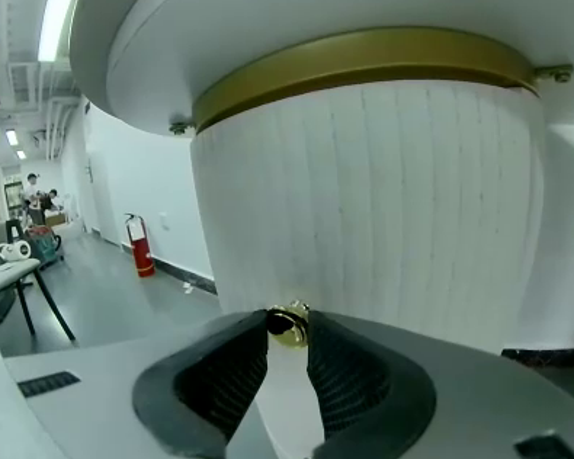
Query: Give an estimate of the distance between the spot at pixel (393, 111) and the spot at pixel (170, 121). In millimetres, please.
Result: Looks like 197mm.
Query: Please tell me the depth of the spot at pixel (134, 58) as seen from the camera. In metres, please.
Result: That's 0.075m.
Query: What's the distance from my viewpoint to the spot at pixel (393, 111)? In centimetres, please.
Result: About 7.4cm.
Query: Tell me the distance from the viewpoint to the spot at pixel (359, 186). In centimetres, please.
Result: 8.8cm from the camera.
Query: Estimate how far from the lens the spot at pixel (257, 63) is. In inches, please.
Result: The camera is 3.6in from the spot at pixel (257, 63).
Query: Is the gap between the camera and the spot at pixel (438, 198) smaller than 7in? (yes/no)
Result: yes
